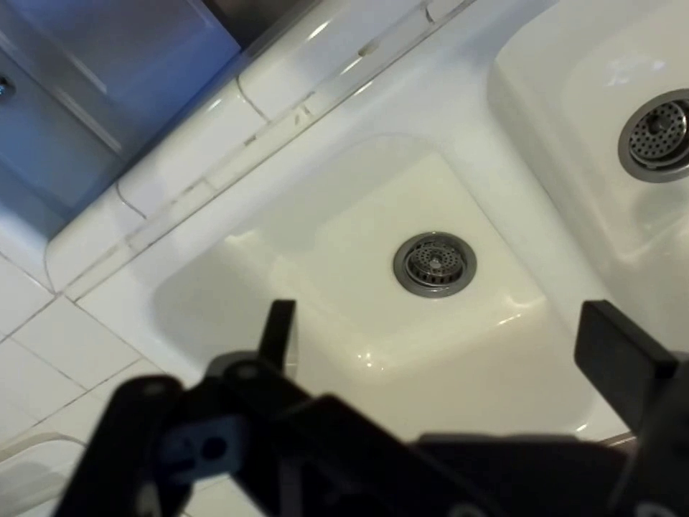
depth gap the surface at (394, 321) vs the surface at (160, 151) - 351 mm.
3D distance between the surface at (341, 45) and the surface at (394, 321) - 500 mm.
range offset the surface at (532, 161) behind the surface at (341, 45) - 101 mm.
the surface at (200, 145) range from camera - 441 mm.
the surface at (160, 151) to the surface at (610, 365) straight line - 409 mm.
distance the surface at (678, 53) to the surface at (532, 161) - 231 mm.
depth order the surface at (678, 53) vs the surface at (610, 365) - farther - The surface at (678, 53).
